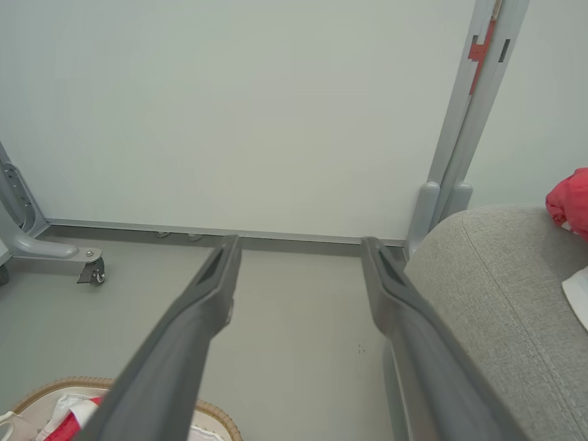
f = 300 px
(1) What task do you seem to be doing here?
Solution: Possibly putting laundry into a basket.
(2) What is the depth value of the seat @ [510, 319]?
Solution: approx. 254 millimetres
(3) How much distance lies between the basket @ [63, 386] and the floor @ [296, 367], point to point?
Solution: approx. 351 millimetres
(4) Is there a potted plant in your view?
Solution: No, there is no potted plant in view.
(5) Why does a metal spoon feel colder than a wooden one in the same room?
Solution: Metal conducts heat away from your hand faster than wood does.
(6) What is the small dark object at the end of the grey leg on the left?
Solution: It is a caster wheel.
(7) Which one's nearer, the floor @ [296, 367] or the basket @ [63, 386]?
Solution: the basket
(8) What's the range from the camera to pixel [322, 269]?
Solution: approx. 746 millimetres
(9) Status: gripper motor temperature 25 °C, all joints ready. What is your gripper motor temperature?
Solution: 25 °C
